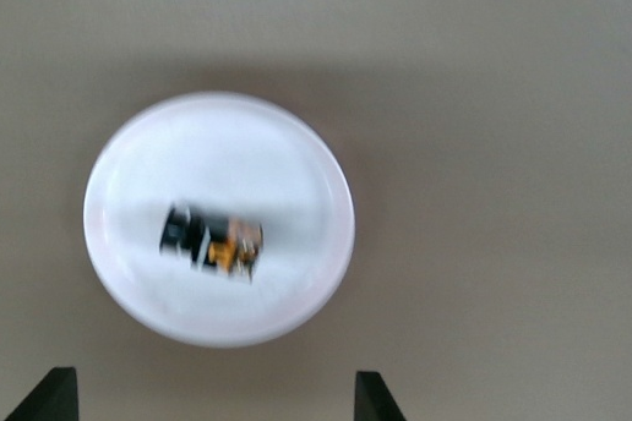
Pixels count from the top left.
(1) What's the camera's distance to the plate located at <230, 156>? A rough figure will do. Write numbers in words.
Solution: Three hundred twenty-four millimetres.
